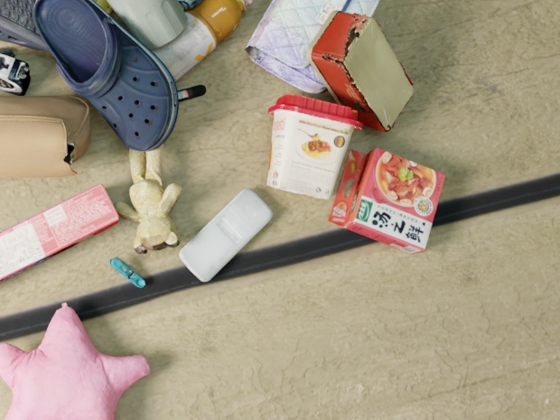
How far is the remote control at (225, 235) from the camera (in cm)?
110.8
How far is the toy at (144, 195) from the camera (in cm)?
110.0
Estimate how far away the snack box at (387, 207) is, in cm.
112.9
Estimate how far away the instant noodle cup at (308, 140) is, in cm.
111.0
